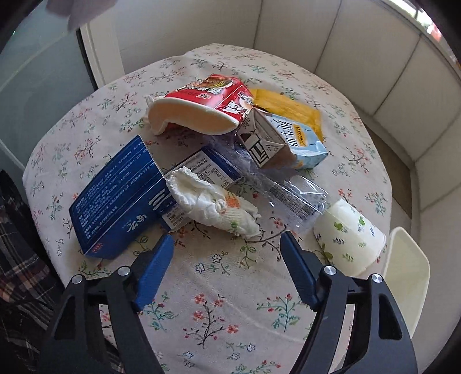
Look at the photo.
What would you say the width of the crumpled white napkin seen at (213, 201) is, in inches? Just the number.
1.4
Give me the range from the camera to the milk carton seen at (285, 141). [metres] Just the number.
0.130
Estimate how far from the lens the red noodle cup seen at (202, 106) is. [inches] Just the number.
5.2
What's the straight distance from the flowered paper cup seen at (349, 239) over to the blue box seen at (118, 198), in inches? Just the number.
8.6
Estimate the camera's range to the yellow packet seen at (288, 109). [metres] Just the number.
0.237
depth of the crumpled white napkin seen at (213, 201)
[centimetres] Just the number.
14.1
